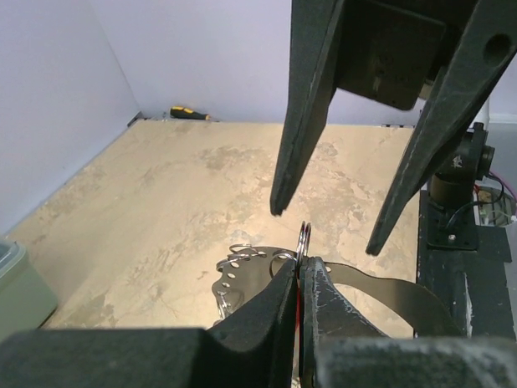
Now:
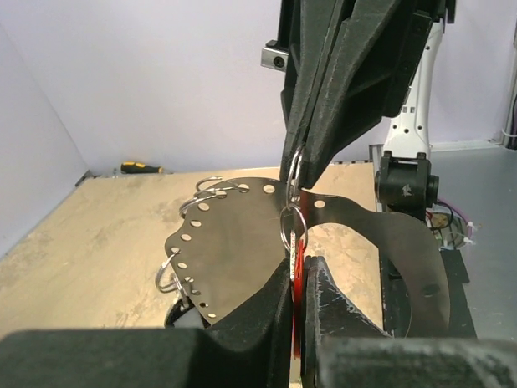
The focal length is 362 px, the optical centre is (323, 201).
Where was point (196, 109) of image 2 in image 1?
[246, 57]
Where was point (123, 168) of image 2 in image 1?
[172, 112]
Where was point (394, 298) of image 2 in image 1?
[430, 268]
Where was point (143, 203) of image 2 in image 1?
[189, 148]
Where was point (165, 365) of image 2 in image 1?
on the gripper
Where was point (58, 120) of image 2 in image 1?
[114, 59]
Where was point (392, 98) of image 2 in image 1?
moved
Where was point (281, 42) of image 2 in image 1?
moved
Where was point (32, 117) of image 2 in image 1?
[91, 54]
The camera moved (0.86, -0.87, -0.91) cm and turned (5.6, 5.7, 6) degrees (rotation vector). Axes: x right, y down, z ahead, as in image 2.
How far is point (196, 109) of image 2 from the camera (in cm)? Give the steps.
Same point in image 1: (246, 57)
Lens distortion: small
Corrected for the turn = (246, 57) rotated by (-5.6, -5.7, -6) degrees = (198, 104)
Shift in y = 104 − 109 = -5 px, too small to triangulate
Depth by eye ≈ 81.6 cm
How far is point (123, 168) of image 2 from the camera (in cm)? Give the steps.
Same point in image 1: (172, 112)
Lens distortion: small
Corrected for the turn = (172, 112) rotated by (-5.6, -5.7, -6) degrees = (124, 164)
Shift in y = 164 − 168 = -4 px, too small to triangulate
Depth by eye ≈ 91.2 cm
